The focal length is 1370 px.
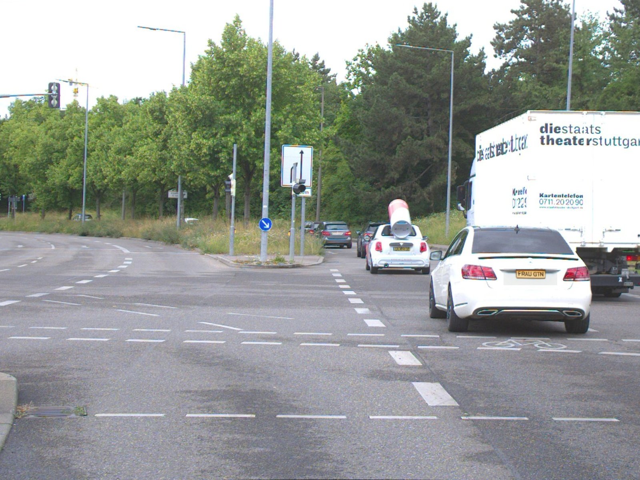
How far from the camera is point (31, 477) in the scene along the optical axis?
7.89 meters

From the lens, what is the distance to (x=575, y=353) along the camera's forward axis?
1560 cm

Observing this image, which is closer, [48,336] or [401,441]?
[401,441]

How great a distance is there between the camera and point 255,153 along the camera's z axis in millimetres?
61158

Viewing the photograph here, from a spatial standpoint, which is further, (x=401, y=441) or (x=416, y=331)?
(x=416, y=331)

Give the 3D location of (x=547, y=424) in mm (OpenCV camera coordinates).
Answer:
(1678, 1351, 10091)

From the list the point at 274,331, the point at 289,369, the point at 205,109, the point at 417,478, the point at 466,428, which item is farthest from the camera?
the point at 205,109

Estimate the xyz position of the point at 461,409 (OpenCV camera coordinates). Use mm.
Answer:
(1113, 1332, 10813)

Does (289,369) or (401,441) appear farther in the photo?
(289,369)

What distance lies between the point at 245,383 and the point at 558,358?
4318 millimetres

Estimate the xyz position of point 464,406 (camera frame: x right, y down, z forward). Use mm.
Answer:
(1165, 1333, 11075)

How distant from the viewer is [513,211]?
29.6 m

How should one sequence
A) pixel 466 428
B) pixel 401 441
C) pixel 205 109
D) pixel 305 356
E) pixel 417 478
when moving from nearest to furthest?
pixel 417 478, pixel 401 441, pixel 466 428, pixel 305 356, pixel 205 109

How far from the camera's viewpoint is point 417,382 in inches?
498

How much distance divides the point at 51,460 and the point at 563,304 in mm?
9699

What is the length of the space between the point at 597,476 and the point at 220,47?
5599 cm

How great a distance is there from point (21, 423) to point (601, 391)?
16.7 ft

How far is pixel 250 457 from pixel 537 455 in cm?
187

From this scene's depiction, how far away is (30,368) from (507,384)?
4.54m

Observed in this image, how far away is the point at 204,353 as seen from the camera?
1511 cm

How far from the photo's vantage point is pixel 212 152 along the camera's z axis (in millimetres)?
60586

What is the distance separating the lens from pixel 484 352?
51.1 ft

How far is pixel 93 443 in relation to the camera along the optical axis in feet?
30.3
